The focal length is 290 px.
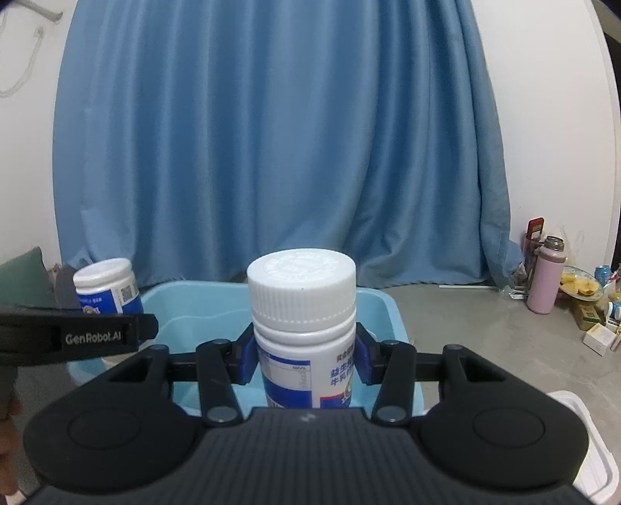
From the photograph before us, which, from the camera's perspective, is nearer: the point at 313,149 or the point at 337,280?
the point at 337,280

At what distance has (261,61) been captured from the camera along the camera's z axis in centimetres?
67.0

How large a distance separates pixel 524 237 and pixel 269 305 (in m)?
0.95

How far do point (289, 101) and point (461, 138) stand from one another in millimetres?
454

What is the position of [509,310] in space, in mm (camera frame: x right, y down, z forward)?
(495, 121, 580)

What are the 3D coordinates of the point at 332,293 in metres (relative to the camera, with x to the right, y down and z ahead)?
(0.008, 0.011, 0.096)

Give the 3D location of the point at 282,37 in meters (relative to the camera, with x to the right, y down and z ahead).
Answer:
(-0.071, -0.610, 0.611)

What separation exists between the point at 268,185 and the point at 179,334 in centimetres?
49.9

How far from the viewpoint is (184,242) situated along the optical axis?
33.17 inches

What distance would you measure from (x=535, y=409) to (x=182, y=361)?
0.354ft

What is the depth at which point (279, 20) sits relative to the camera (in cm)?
59.6

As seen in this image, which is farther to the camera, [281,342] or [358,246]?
[358,246]

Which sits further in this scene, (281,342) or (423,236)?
(423,236)

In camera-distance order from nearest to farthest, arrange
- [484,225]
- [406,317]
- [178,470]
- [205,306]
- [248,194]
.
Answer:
[178,470] → [205,306] → [406,317] → [484,225] → [248,194]

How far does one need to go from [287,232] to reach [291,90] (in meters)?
0.38

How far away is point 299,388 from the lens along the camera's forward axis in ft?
0.34

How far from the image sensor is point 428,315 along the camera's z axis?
1.979ft

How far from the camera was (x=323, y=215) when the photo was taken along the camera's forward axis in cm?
69.1

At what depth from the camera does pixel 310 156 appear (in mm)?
692

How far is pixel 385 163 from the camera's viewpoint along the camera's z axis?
27.29 inches

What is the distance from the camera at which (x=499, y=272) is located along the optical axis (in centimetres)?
64.7

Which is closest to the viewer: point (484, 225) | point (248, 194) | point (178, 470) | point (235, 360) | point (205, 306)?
point (178, 470)

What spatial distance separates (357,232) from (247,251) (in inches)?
13.16
